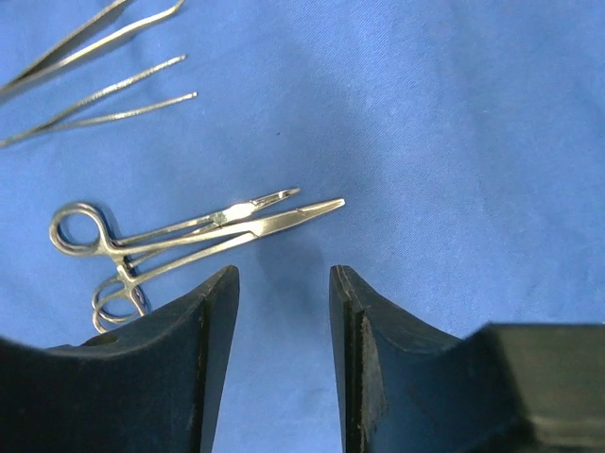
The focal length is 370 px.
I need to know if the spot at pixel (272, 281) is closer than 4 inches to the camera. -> no
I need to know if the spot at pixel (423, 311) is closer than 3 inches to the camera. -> no
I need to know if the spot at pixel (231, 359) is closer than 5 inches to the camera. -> no
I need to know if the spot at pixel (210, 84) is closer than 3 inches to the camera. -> no
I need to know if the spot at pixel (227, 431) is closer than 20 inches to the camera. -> yes
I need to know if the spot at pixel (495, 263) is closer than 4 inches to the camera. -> no
